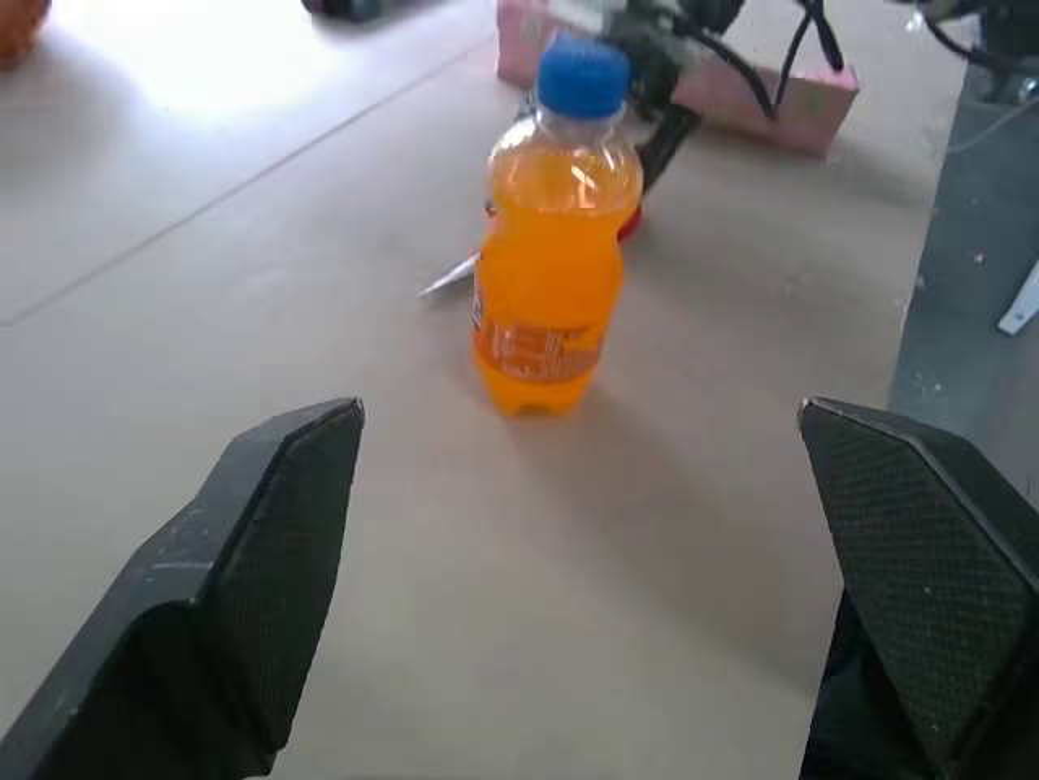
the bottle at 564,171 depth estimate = 0.215m
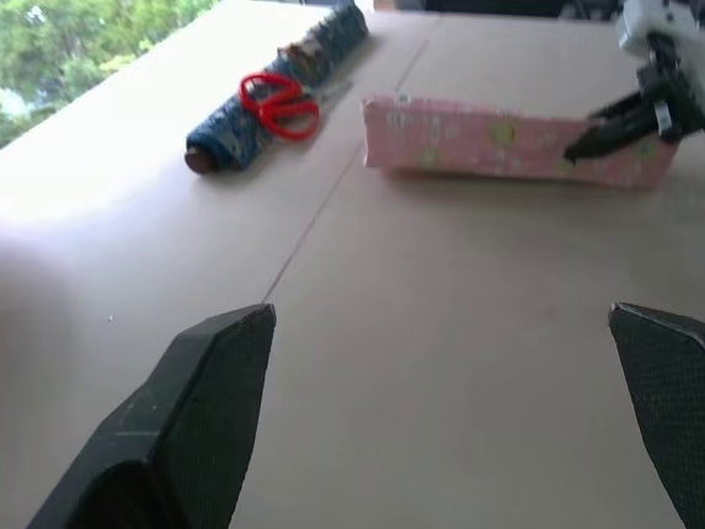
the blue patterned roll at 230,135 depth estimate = 0.466m
